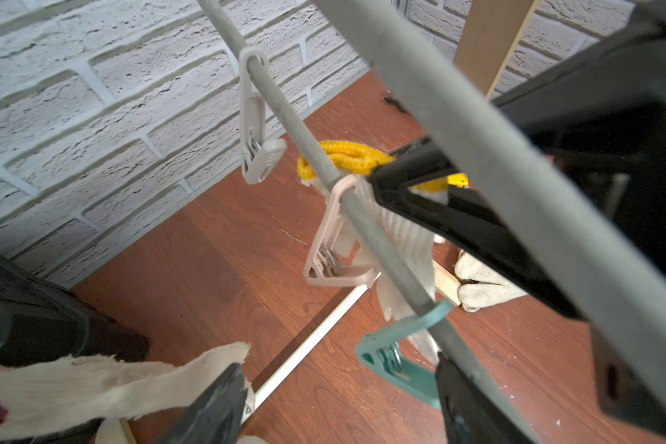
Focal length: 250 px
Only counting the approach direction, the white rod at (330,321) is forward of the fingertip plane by one hundred eighty-nine millimetres.
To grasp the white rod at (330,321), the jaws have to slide left.
